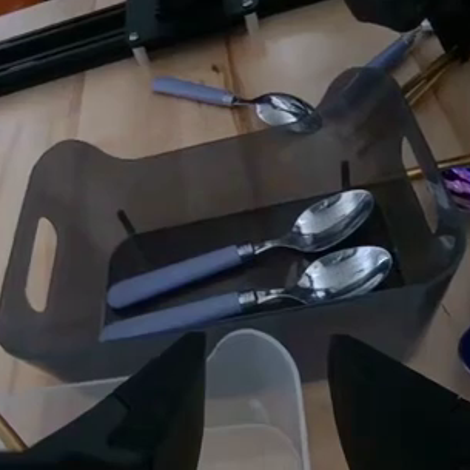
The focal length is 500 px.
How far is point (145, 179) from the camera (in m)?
0.304
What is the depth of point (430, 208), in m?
0.217
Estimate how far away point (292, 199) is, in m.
0.320
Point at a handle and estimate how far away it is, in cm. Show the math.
Pixel: (219, 307)
Edge pixels: (98, 337), (240, 301)
Size in pixels = √((240 - 98)² + (337 - 301)²) = 146 px
Actual size ≈ 8.4 cm
Depth = focal length × actual size / size in pixels = 500 × 8.4 / 146 = 28.8 cm
